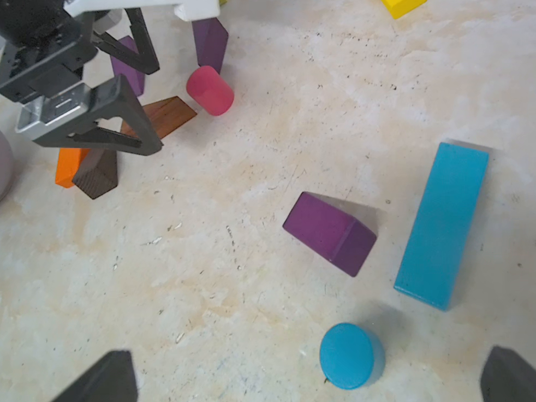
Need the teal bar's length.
8.8 centimeters
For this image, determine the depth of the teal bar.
20.4 centimeters
